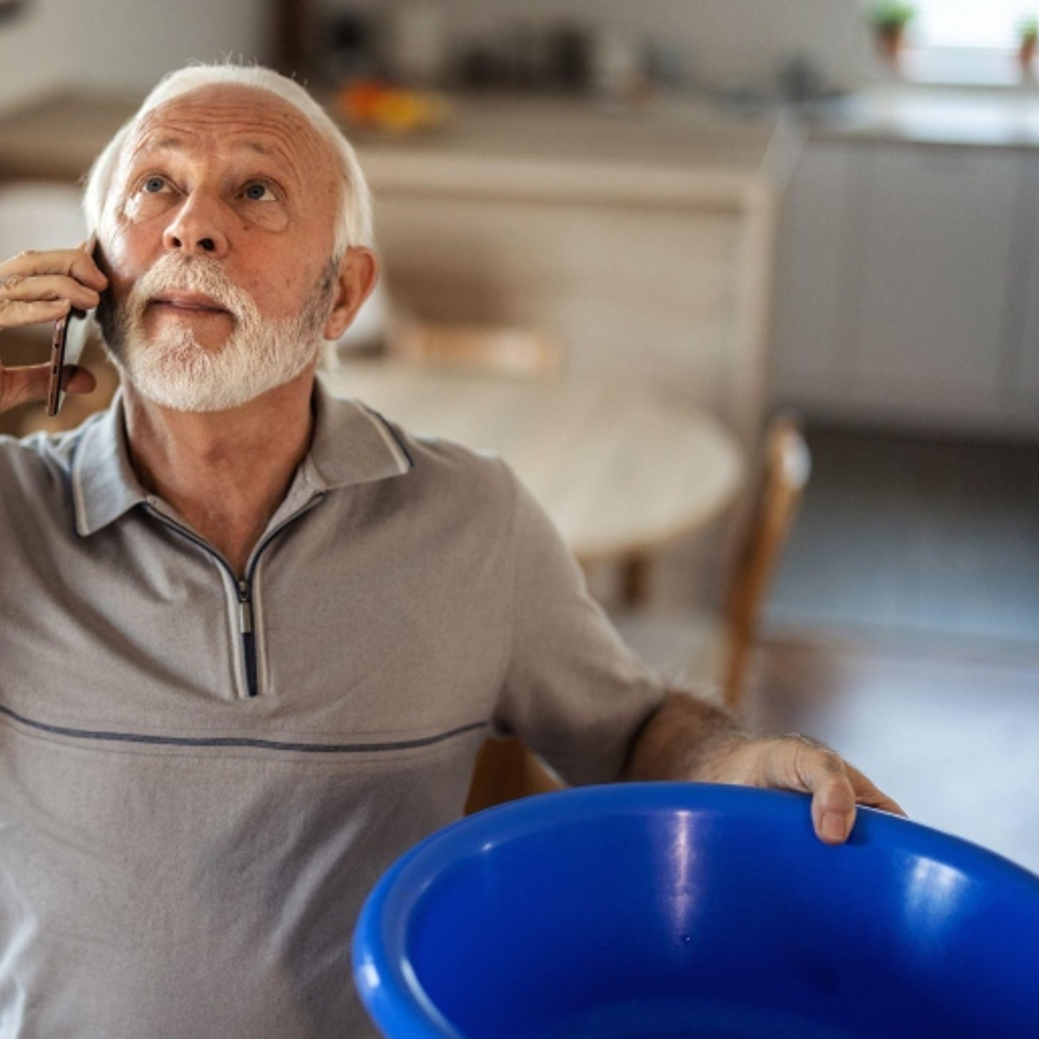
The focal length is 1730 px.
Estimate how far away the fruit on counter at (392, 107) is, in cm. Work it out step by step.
Edges: (336, 98), (447, 118)
Real size: about 27.8 cm
Apparent size = sqrt((447 - 336)^2 + (118 - 98)^2) = 113 px
Distance = focal length * real size / apparent size = 1730 * 27.8 / 113 = 425.6 cm
